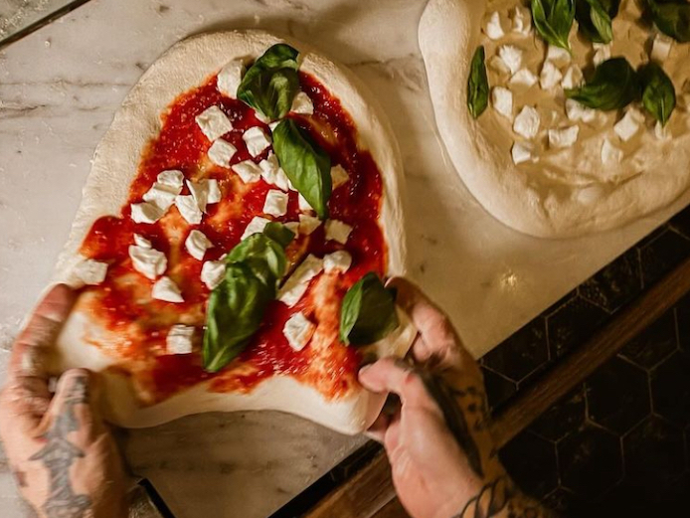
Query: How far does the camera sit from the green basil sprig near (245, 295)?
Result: I'd estimate 0.745 metres.
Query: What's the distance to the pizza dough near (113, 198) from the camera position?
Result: That's 0.764 metres.
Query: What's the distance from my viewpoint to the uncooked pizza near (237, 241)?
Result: 0.775 metres, roughly.
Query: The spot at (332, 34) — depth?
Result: Approximately 0.825 metres.
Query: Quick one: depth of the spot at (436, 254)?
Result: I'd say 0.850 metres.
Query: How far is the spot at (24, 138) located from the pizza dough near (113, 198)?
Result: It's about 0.084 metres.
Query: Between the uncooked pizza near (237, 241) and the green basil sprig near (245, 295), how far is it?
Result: It's about 0.050 metres.
